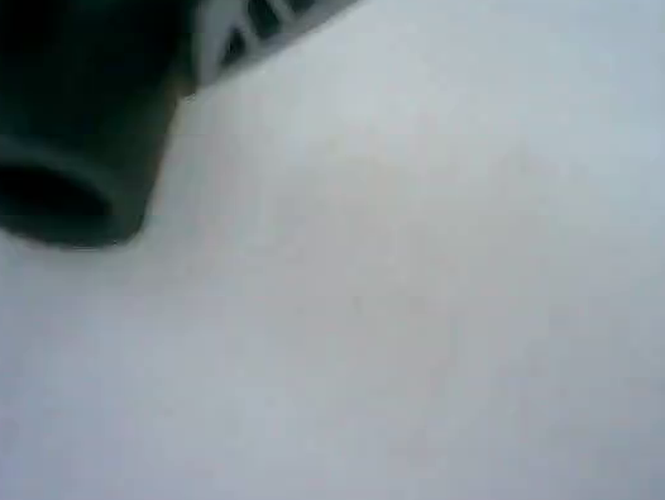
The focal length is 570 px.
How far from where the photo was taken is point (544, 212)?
152 mm

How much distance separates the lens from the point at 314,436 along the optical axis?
184mm

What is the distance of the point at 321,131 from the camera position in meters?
0.15

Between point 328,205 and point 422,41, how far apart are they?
0.156 ft

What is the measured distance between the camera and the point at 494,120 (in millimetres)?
144

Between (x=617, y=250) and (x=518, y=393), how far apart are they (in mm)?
50

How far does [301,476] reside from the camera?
0.625 ft

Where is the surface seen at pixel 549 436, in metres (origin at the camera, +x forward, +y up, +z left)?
(0.178, -0.057, -0.066)

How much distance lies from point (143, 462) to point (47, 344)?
0.05 metres

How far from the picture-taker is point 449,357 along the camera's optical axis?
0.17m

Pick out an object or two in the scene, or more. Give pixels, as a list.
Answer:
- black sleeve [54, 128]

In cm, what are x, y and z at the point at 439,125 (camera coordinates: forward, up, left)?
(14.5, 3.1, -2.7)

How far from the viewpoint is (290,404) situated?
18.0 cm

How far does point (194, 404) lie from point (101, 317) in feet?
0.13

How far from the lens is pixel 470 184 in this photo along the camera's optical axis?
15.1cm
